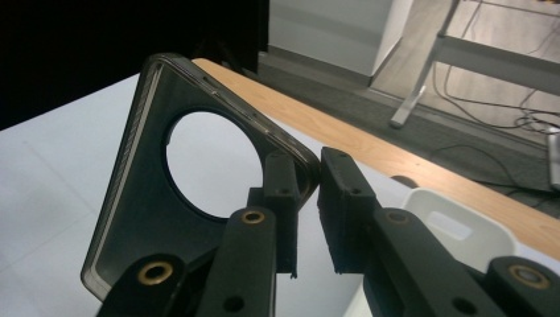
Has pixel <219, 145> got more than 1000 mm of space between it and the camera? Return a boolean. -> false
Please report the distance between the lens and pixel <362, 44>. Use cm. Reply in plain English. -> From the lens, pixel <362, 44> is about 168.9 cm away.
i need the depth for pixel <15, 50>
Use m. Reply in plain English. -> Pixel <15, 50> sits 0.880 m from the camera.
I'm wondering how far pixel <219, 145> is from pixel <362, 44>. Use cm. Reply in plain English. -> The distance separating pixel <362, 44> and pixel <219, 145> is roughly 151.0 cm.
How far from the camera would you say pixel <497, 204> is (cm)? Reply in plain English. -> Relative to the camera, pixel <497, 204> sits at a depth of 42.6 cm.
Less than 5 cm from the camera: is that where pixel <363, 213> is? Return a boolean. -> false
